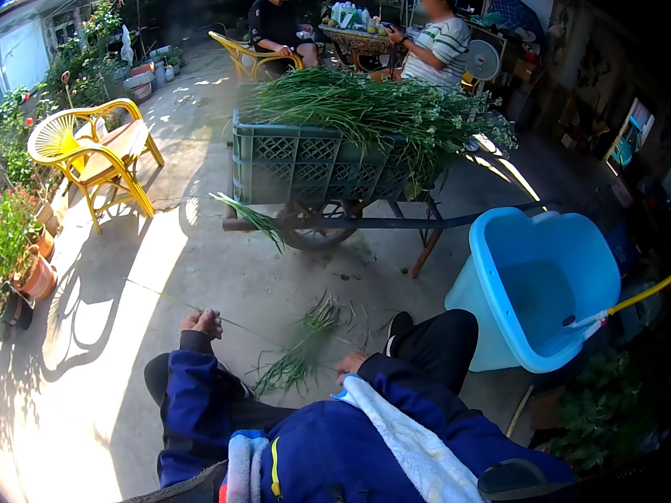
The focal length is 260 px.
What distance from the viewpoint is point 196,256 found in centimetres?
115.3

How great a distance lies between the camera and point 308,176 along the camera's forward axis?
0.682 meters

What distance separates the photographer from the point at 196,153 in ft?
5.357

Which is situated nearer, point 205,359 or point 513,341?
point 205,359

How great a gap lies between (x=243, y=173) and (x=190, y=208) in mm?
940

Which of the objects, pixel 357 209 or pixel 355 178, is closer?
pixel 355 178

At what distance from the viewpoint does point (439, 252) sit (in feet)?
3.988

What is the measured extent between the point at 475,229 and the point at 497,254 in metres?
1.708

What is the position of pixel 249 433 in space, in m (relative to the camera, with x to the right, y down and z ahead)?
(-0.121, 0.272, 0.300)

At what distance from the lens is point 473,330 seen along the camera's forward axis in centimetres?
53.4

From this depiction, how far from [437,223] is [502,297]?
1.186 ft

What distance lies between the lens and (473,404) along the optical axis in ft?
2.612

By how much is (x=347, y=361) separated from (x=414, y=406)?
0.630 feet

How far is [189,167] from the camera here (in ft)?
5.042

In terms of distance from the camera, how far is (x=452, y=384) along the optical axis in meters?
0.446

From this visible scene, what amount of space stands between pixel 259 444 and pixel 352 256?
1.003m

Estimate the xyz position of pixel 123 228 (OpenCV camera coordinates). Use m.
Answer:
(-1.294, -0.143, 1.197)

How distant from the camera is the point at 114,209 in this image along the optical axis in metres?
1.275

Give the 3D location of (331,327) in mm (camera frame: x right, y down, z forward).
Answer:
(-13, 308, 1016)

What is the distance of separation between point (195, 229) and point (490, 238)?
2.189m

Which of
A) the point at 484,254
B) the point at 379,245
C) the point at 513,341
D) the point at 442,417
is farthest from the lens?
the point at 379,245

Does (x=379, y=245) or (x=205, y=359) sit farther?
(x=379, y=245)

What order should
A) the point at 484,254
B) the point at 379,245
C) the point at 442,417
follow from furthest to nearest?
the point at 379,245 → the point at 484,254 → the point at 442,417
